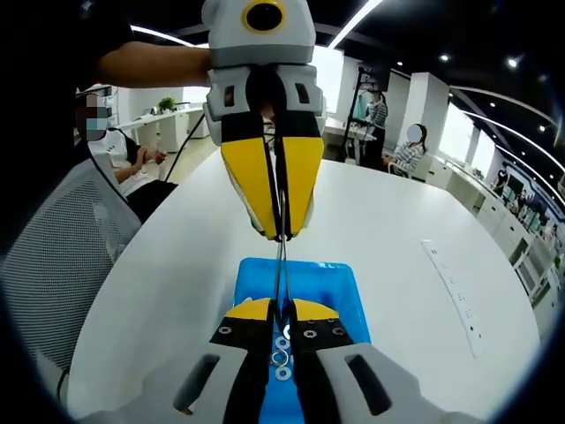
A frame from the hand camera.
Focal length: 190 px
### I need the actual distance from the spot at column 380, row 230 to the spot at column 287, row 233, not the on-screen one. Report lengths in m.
0.340 m

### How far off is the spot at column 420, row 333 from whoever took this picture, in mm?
167 mm

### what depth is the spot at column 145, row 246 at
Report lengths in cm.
23.5 cm

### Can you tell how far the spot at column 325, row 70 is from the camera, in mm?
3118 mm

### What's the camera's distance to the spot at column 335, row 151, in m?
2.592 m

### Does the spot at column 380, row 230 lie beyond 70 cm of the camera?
no

